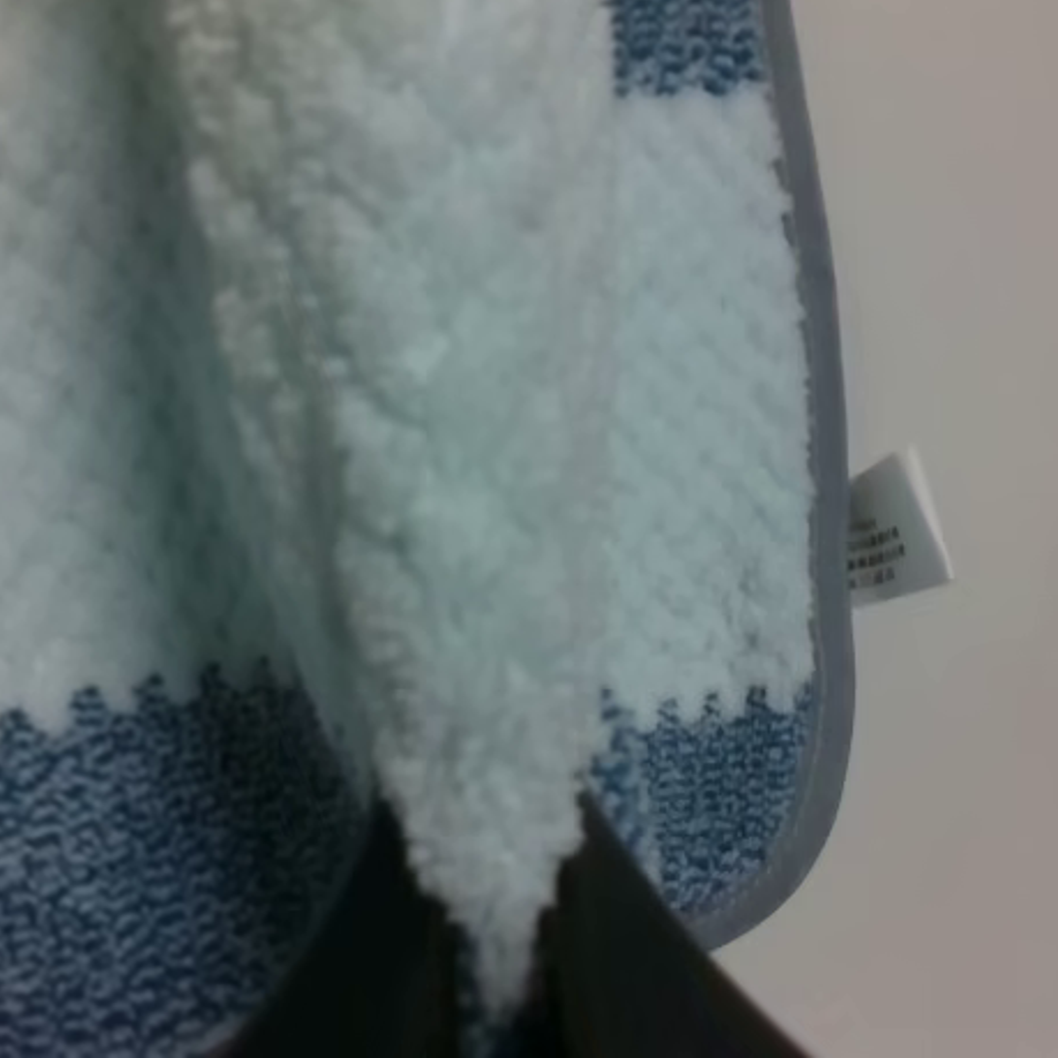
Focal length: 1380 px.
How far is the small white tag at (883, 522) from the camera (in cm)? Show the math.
Actual size: about 1.9 cm
Endpoints: (868, 470), (905, 593)
Size in the image = sqrt((905 - 868)^2 + (593 - 470)^2) = 128 px
Depth = focal length * actual size / size in the image = 1380 * 1.9 / 128 = 20.5 cm
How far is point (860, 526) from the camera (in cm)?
20.6
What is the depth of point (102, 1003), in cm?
16.5
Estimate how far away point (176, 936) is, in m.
0.17
